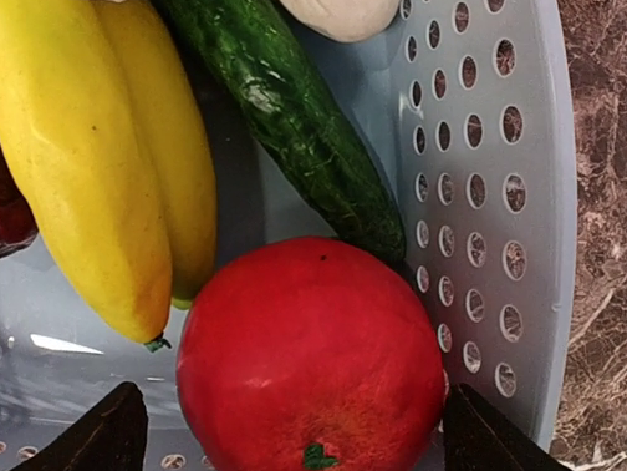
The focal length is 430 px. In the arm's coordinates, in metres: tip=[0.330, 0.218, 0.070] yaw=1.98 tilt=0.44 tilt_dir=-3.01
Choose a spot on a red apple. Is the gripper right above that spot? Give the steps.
Red apple: pixel (311, 370)
Spot straight below the gripper: (294, 410)
Gap right in the image ≈ 0.002 m
Gap up in the image ≈ 0.015 m
Image right, in the arm's axes = (cos(yaw), sin(yaw)) = (cos(1.98), sin(1.98)) = (-0.398, 0.917)
Image up, in the arm's axes = (-sin(yaw), cos(yaw)) = (-0.917, -0.398)
Move = gap right × image right + gap up × image up = 0.002 × (-0.398, 0.917) + 0.015 × (-0.917, -0.398) = (-0.015, -0.004) m
Target = tip + move = (0.330, 0.218) + (-0.015, -0.004) = (0.315, 0.214) m
Distance to move = √((-0.015)² + (-0.004)²) = 0.016 m
Lined up (within 0.02 m)? 0.016 < 0.02, so yes
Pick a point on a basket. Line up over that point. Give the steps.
Basket: pixel (455, 96)
Spot straight below the gripper: (294, 410)
Gap right in the image ≈ 0.043 m
Gap up in the image ≈ 0.077 m
Image right, in the arm's axes = (cos(yaw), sin(yaw)) = (cos(1.98), sin(1.98)) = (-0.398, 0.917)
Image up, in the arm's axes = (-sin(yaw), cos(yaw)) = (-0.917, -0.398)
Move = gap right × image right + gap up × image up = 0.043 × (-0.398, 0.917) + 0.077 × (-0.917, -0.398) = (-0.088, 0.009) m
Target = tip + move = (0.330, 0.218) + (-0.088, 0.009) = (0.242, 0.227) m
Distance to move = √((-0.088)² + 0.009²) = 0.088 m
Lined up before moving (within 0.02 m)? 0.088 ≥ 0.02, so no
